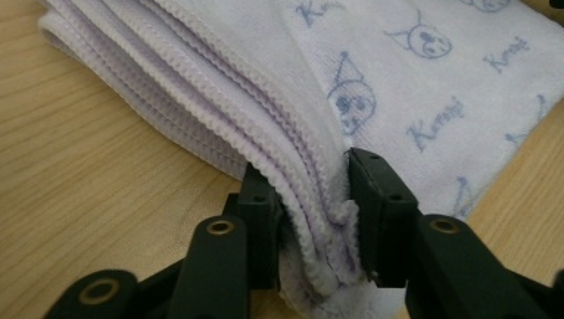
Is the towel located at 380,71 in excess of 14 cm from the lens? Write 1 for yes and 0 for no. 0
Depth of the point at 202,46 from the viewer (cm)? approx. 8.6 cm
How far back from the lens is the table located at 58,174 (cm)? approx. 10.5 cm
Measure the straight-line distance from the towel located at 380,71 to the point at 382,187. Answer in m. approx. 0.050 m
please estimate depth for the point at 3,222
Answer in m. approx. 0.096 m
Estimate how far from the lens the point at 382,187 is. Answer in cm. approx. 7.4 cm
